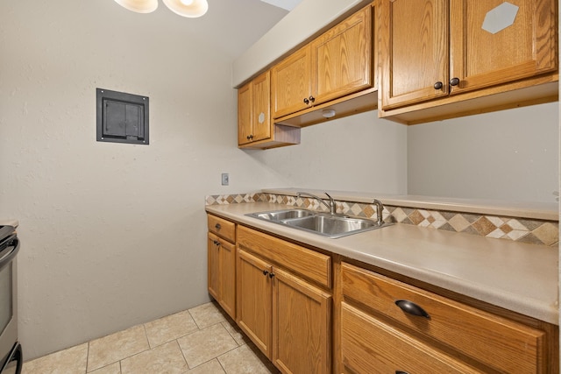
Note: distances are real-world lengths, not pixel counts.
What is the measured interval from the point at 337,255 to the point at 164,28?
219 cm

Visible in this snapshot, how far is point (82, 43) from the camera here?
1747 millimetres

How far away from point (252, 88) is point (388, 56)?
1.26 m

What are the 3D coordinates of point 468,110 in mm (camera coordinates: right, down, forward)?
(900, -365, 1216)

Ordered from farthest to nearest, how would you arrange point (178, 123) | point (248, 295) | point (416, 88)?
point (178, 123)
point (248, 295)
point (416, 88)

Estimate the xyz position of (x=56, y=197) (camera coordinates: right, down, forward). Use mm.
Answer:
(-1490, 70, 1689)

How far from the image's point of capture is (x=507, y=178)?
8.49 feet

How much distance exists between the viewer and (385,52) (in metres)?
1.21

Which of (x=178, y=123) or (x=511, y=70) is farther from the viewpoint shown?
(x=178, y=123)

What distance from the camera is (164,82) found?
206cm

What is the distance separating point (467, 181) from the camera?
2906mm

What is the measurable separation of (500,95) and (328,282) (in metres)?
0.99

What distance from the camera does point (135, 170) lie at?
196cm

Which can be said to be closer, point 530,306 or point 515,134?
point 530,306

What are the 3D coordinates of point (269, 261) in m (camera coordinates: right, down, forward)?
(-0.06, 0.42, 1.44)

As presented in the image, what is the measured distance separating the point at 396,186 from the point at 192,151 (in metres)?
2.72

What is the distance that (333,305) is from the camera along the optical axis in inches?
42.4

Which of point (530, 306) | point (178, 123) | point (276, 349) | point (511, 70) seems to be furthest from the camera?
point (178, 123)

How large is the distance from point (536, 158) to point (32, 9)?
13.6 feet

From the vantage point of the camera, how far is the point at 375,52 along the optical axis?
4.16 ft

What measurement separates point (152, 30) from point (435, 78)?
80.9 inches

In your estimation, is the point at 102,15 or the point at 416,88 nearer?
the point at 416,88

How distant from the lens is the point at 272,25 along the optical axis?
2.60 m
